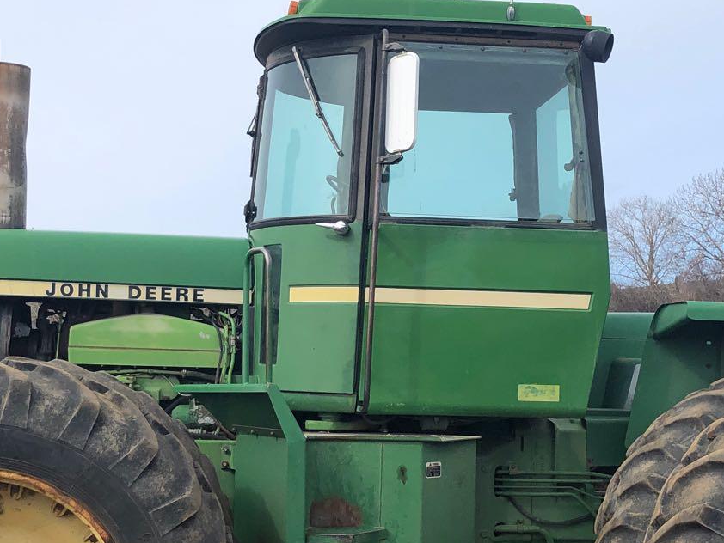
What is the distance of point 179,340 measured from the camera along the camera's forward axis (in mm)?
5709

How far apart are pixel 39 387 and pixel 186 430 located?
561 mm

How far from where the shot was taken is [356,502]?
4.12 metres

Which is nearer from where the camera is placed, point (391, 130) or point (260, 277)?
point (391, 130)

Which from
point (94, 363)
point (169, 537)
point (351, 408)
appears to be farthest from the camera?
point (94, 363)

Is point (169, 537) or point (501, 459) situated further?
point (501, 459)

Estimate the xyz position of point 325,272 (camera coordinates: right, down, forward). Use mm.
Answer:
(-132, 7, 4423)

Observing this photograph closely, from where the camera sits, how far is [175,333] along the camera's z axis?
18.8 ft

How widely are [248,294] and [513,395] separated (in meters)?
1.19

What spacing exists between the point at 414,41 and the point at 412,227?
2.22 feet

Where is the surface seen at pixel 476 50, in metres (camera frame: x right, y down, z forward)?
(0.42, -0.80, 4.52)

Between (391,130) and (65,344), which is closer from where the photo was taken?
(391,130)

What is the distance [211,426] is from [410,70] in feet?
5.41

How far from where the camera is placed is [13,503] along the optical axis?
374 cm

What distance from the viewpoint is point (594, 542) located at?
430 centimetres

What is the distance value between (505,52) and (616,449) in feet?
5.17

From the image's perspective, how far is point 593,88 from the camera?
4.56m

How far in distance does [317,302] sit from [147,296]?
163cm

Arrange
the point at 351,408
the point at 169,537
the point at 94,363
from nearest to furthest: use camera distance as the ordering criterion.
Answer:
the point at 169,537 < the point at 351,408 < the point at 94,363

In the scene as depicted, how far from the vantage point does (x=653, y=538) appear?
3.77 metres

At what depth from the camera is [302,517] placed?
400cm

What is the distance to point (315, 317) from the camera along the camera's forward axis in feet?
14.6

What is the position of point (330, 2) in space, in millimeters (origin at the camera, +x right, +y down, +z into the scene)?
(-112, -961, 4472)
